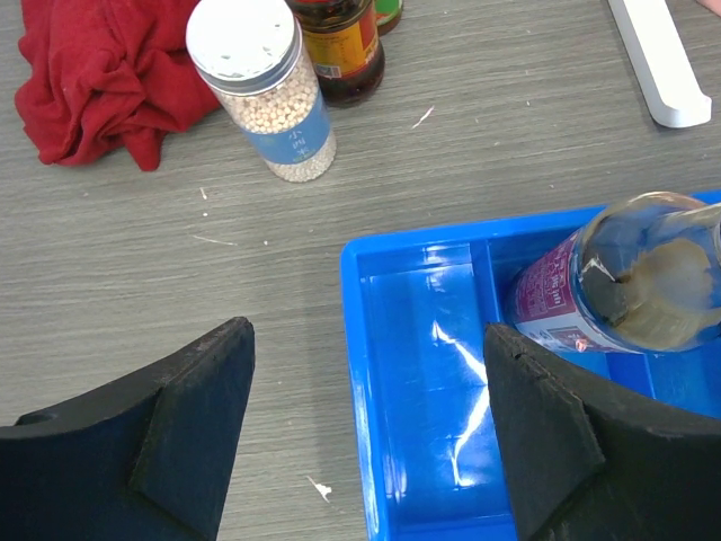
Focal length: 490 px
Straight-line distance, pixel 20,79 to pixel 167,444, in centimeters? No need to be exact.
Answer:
48 centimeters
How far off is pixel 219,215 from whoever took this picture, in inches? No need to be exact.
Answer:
15 inches
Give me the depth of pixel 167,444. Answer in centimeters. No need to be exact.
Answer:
9 centimeters
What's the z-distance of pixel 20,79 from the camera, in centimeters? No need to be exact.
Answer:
43 centimeters
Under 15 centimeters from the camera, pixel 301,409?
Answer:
no
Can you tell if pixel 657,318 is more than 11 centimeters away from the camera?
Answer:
yes
